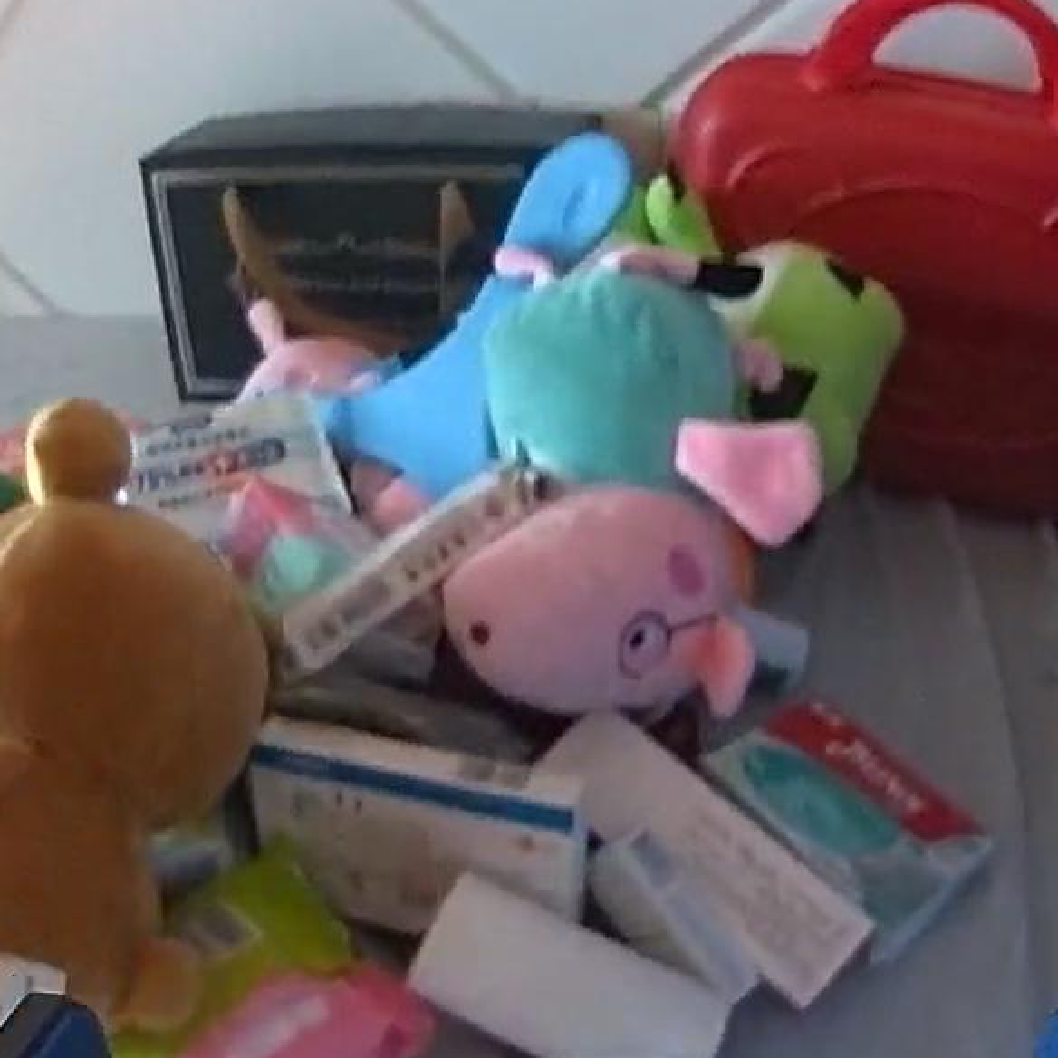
Any idea how wide the pink pig plush at (596,602) is? Tell me briefly.
Looks like 7.8cm.
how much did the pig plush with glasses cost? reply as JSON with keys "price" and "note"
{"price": null, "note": "can't tell the price from the photo"}
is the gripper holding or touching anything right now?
No, I can't see the gripper holding or touching anything in this view.
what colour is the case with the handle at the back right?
The case is red.
